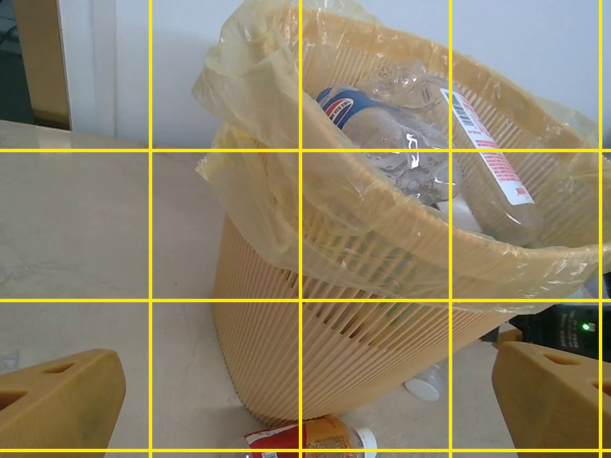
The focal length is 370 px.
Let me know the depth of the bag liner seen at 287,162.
Roughly 16.1 cm
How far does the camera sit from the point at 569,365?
Roughly 7.4 cm
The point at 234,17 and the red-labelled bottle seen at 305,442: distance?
Roughly 31.1 cm
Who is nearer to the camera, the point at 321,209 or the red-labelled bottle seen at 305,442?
The point at 321,209
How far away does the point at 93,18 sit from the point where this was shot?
Roughly 46.9 cm
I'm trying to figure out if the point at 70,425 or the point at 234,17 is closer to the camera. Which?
The point at 70,425
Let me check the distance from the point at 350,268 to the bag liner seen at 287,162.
Roughly 5.8 cm
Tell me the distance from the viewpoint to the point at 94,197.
Roughly 47.4 cm
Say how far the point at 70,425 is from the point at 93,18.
Roughly 54.4 cm
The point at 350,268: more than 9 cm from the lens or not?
Yes
